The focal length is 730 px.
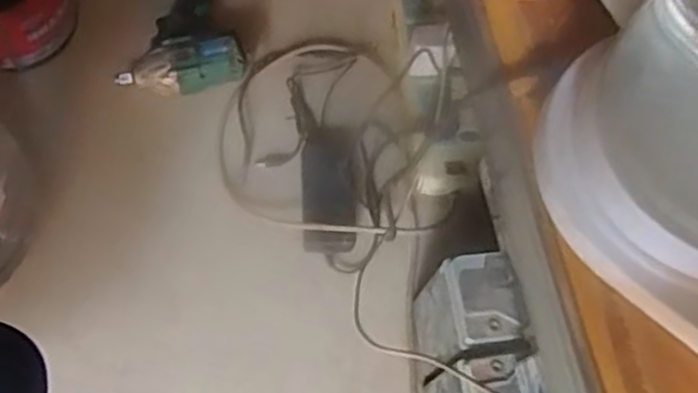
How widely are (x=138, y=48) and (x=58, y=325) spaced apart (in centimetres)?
35.9

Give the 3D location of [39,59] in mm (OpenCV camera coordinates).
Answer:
(-367, -163, 822)

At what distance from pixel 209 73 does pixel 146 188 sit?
5.86 inches

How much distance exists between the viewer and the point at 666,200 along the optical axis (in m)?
0.36

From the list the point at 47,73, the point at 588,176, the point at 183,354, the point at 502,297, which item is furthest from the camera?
the point at 47,73

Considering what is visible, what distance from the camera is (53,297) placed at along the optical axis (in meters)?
0.73

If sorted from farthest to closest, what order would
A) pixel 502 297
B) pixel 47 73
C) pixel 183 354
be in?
pixel 47 73
pixel 183 354
pixel 502 297

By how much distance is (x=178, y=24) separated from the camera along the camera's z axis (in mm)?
845

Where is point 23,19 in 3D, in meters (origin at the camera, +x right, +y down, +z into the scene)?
(-0.360, -0.196, 0.764)

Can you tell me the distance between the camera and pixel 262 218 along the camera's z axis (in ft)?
2.64

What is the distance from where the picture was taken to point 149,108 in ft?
2.72

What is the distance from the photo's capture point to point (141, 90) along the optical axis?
2.732 feet

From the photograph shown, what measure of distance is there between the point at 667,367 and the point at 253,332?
46.0cm

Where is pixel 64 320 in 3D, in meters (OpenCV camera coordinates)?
(-0.296, 0.130, 0.729)

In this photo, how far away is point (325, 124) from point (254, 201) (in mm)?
135

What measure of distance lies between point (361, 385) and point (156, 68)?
40.9 centimetres

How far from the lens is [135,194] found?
792mm

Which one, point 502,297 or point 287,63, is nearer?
point 502,297

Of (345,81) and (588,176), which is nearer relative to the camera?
(588,176)

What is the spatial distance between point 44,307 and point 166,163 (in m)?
0.21

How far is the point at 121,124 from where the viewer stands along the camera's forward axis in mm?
813

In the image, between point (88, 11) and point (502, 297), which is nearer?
point (502, 297)

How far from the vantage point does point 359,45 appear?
0.89 meters
